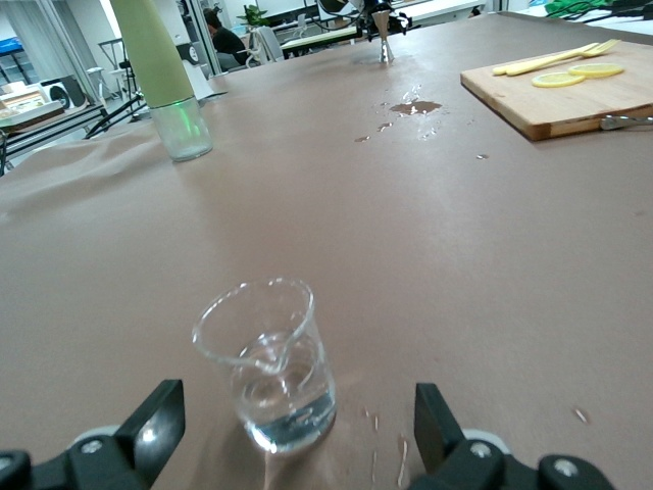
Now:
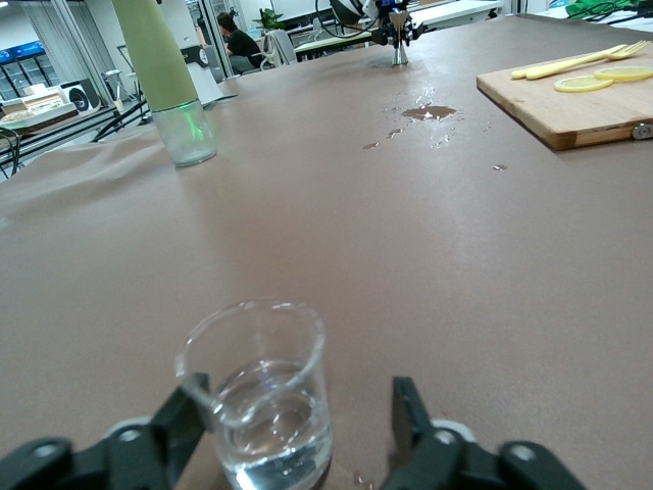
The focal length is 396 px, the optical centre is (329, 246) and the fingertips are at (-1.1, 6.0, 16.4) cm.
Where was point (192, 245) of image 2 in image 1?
[194, 233]
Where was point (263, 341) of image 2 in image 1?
[269, 316]
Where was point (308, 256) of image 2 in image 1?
[307, 240]
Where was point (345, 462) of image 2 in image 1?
[349, 416]
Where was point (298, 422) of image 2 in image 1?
[300, 379]
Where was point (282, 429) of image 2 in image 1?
[288, 388]
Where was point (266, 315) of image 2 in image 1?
[270, 293]
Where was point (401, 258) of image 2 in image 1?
[394, 237]
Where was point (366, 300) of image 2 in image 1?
[363, 275]
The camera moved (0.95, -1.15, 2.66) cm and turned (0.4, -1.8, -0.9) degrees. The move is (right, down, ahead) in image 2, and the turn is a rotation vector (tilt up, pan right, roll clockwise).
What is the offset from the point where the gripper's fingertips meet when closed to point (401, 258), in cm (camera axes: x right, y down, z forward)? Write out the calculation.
Same point in image 1: (394, 237)
Lens distortion: small
Corrected for the turn = (394, 237) rotated by (-0.4, 1.8, 0.9) degrees = (407, 241)
Parallax in y = 241 − 258 = -17 px
Pixels from centre = 241 − 246 = -5 px
Depth = (focal length × move down − pixels from centre × move ahead) ÷ parallax = (396 × (-1.15) − (-5) × 2.66) ÷ (-17) = (-455.4 − (-13.3)) ÷ (-17) = -442.1 ÷ (-17) = 26.0 cm
Right of the camera = (x − centre x) × depth ÷ focal length = (401 − 329) × 26.0 ÷ 396 = 4.7 cm
Down from the camera = (y − centre y) × depth ÷ focal length = (258 − 246) × 26.0 ÷ 396 = 0.8 cm
Offset = (right, down, depth) − fingertips = (4.7, 0.8, 26.0) − (-1.1, 6.0, 16.4) = (5.8, -5.2, 9.6) cm
Between the fingers? no
